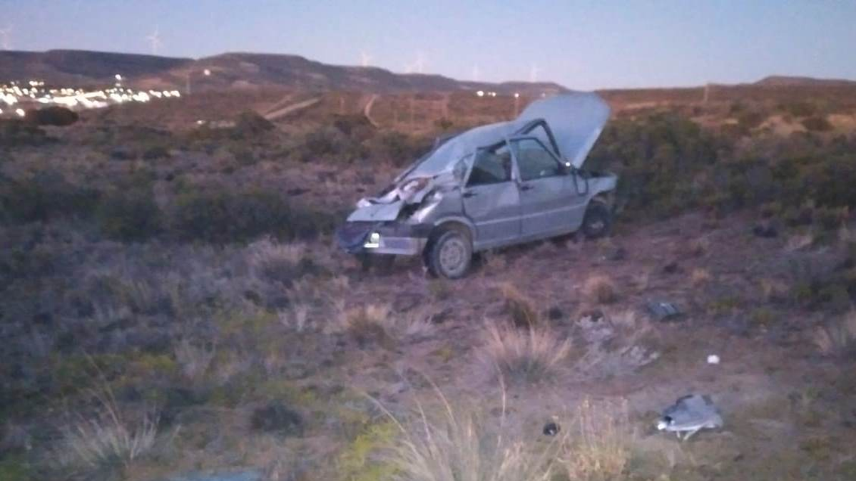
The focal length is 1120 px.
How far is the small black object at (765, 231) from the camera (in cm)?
1600.8
